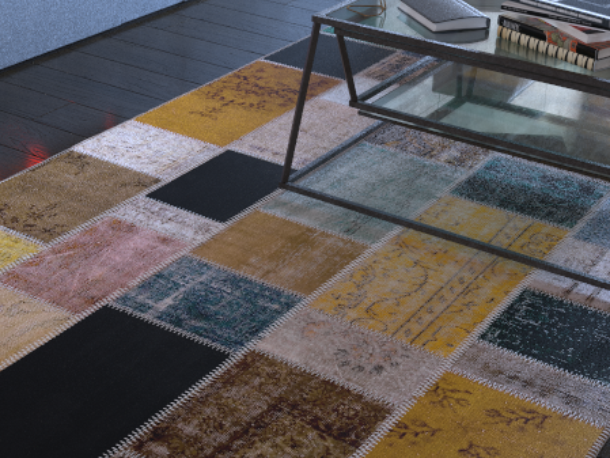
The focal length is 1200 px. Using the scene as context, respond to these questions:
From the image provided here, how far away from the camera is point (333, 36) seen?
3.59 metres

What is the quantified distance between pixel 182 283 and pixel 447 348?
1.69 ft

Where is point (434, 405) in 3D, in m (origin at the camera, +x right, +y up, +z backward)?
(0.21, -0.28, -1.95)

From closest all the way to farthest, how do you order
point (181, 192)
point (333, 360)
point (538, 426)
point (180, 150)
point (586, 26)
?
1. point (538, 426)
2. point (333, 360)
3. point (586, 26)
4. point (181, 192)
5. point (180, 150)

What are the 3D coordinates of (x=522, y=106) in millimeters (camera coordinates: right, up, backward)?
(474, 267, -2618)

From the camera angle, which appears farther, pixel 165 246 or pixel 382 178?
pixel 382 178

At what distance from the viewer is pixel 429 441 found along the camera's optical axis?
6.15 feet

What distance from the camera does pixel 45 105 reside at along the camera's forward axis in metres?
3.05

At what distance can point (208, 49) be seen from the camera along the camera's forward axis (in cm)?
347

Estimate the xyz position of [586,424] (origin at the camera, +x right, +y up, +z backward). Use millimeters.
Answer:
(443, -307, -1924)

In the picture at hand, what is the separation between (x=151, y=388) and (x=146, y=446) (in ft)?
0.49

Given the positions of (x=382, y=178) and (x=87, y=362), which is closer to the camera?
(x=87, y=362)

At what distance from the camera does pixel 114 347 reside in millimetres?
2070

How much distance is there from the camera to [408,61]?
134 inches

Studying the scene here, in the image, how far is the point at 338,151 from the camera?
9.13ft

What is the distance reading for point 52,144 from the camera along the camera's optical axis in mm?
2831

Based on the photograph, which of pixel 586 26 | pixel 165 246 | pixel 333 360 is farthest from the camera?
pixel 165 246

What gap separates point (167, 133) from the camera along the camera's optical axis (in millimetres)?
2890

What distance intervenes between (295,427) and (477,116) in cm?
95

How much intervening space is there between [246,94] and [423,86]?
602 mm

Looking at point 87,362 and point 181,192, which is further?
point 181,192

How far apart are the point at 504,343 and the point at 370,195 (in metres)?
0.61

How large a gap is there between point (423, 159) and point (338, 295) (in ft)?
2.18
